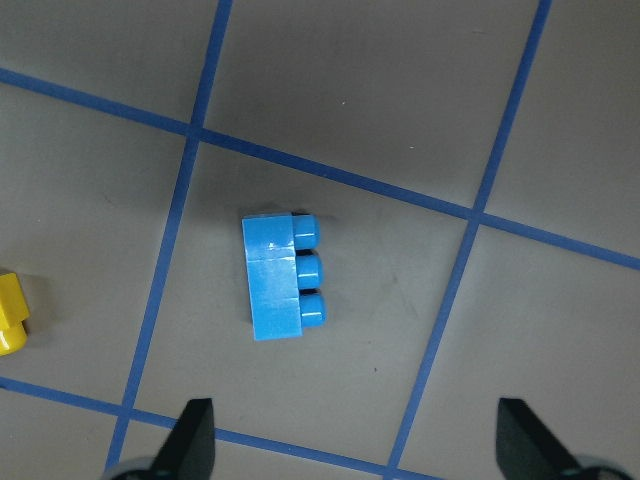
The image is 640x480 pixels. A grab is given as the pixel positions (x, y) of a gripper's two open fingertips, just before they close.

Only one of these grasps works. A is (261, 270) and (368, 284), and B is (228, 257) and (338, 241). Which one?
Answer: B

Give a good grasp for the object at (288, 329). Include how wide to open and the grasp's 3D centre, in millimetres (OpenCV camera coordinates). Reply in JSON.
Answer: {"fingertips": [[236, 275], [334, 266]], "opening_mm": 79, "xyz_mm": [-30, 23, 373]}

